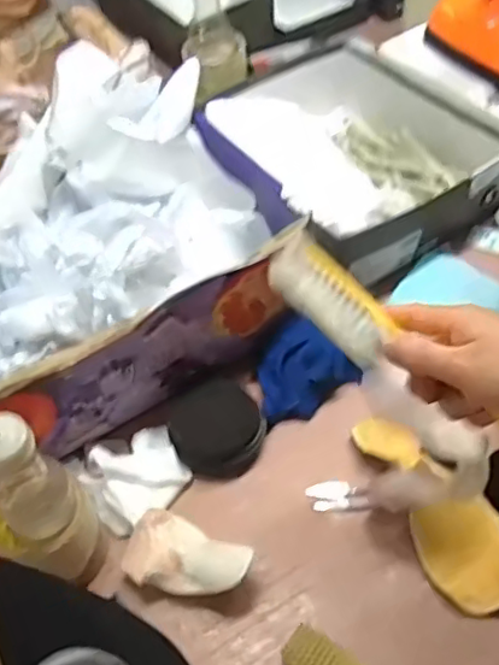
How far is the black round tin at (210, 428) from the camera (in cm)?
68.6
